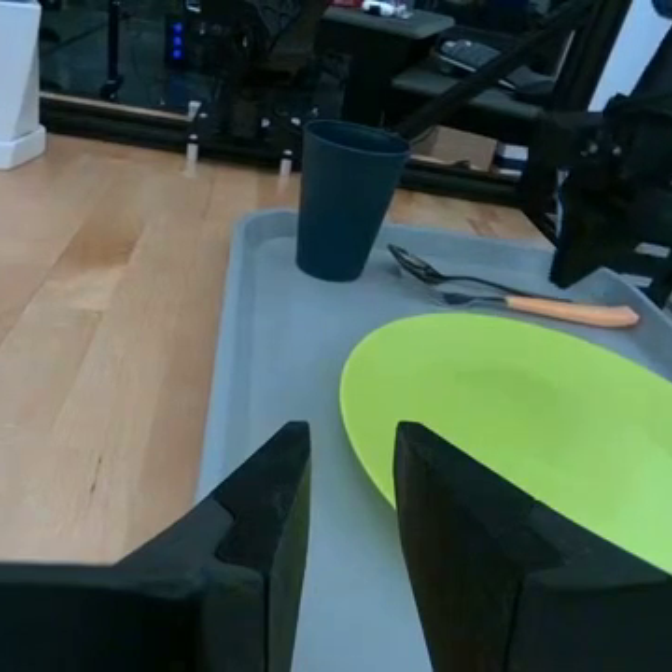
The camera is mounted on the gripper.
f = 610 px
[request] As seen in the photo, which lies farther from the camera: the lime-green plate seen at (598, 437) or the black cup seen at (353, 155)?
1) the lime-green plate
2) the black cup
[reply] 2) the black cup
